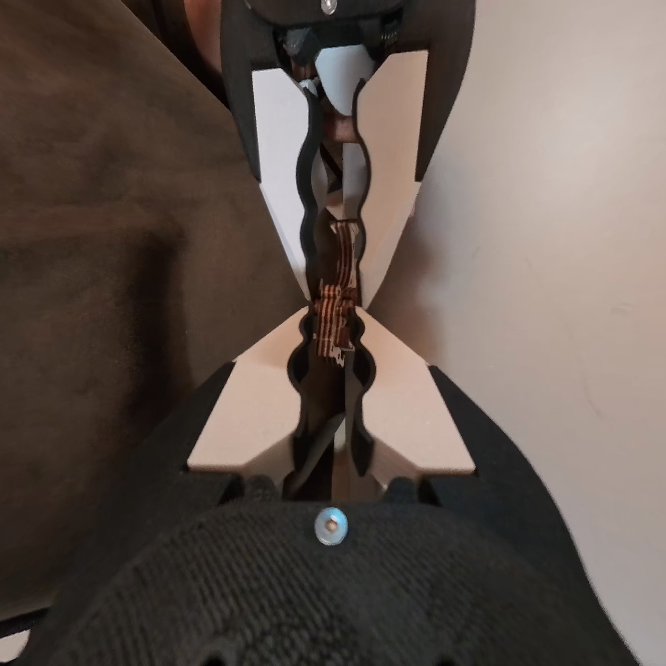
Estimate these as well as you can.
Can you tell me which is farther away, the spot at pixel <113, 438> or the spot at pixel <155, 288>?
spot at pixel <155, 288>
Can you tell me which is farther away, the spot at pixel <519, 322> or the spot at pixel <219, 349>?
spot at pixel <219, 349>
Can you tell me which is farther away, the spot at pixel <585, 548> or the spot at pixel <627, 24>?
spot at pixel <627, 24>
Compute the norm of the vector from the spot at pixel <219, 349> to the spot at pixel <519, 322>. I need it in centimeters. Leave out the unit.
18.2
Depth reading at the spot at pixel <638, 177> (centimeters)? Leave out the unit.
13.6
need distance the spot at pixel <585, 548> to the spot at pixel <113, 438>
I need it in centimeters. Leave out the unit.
21.7
